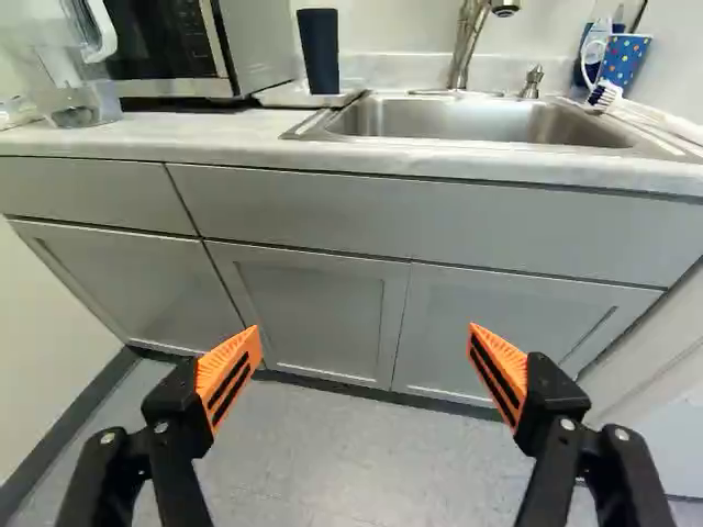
Has the spot at column 92, row 134 got more than 20 centimetres of space between it and the camera? Answer: Yes.
How far from the camera would you say the spot at column 289, row 372 is in cm? Number only. Answer: 105.5
Is the spot at column 156, row 135 farther from the camera than the spot at column 366, row 509, or is it the other way around? Answer: spot at column 366, row 509
What's the depth of the spot at column 301, row 402 in this frame in cm? Number only. Answer: 98.3
Please report the distance between the lens and the spot at column 255, row 231. Use cm. Number only. Answer: 52.5
How much distance separates the camera from the spot at column 661, row 249 in cm? Number only. Answer: 40.4
